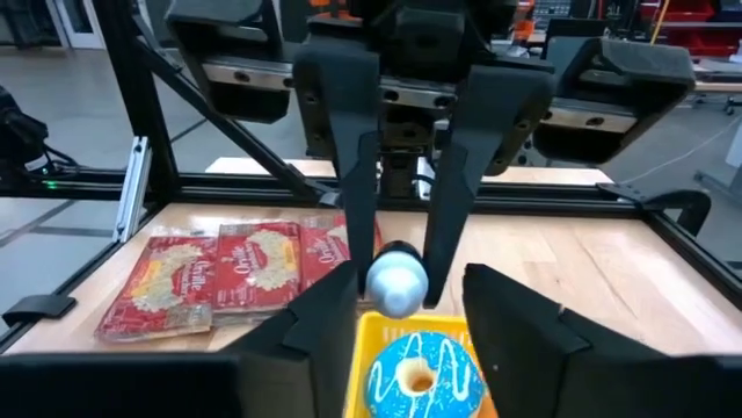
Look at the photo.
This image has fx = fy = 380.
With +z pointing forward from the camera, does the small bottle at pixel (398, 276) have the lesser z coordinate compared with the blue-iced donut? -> yes
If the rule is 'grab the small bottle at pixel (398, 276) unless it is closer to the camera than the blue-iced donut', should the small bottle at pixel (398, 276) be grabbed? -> no
